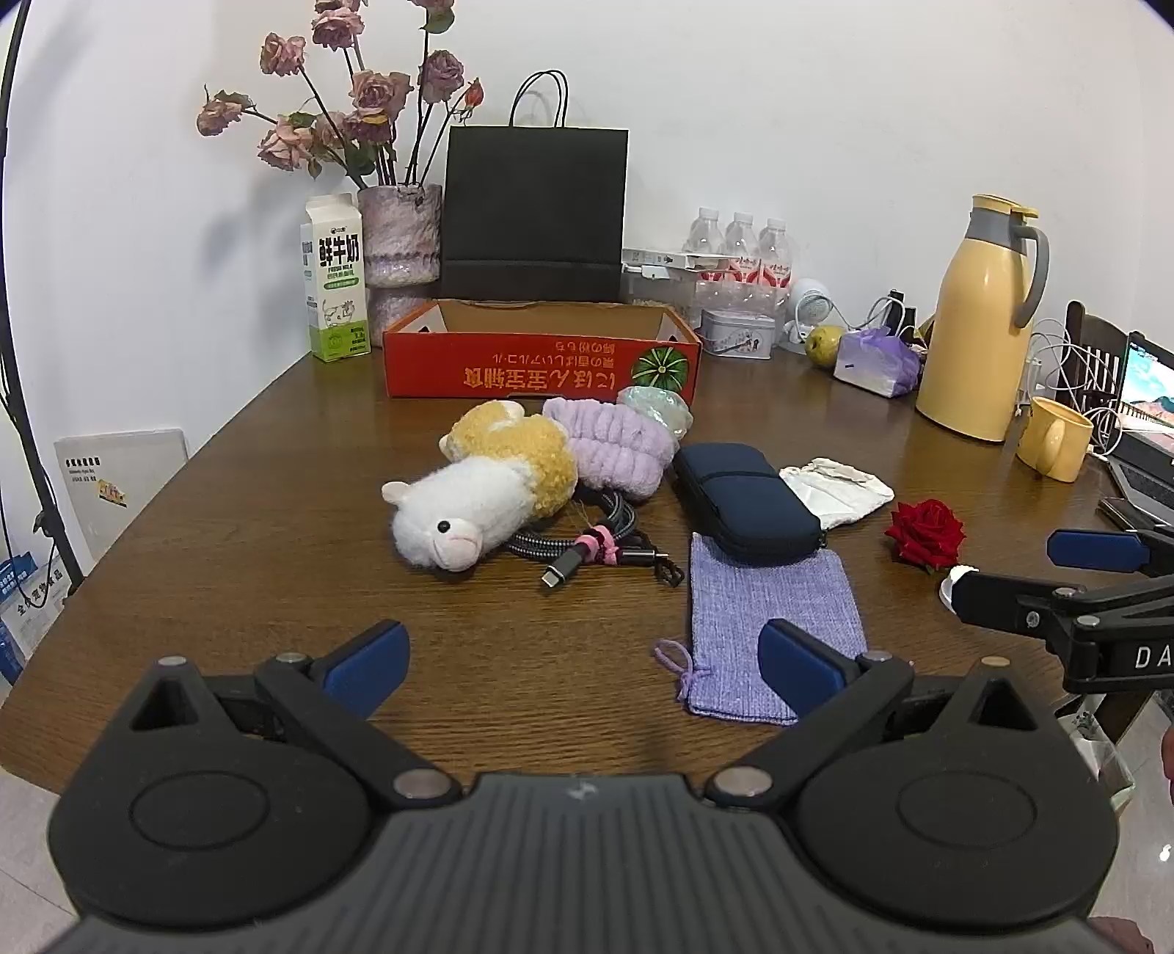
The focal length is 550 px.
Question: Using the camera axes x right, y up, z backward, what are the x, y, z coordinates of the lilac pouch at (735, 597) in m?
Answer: (0.083, -0.060, -0.289)

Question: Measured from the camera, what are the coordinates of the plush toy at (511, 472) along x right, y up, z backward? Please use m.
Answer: (-0.040, 0.009, -0.301)

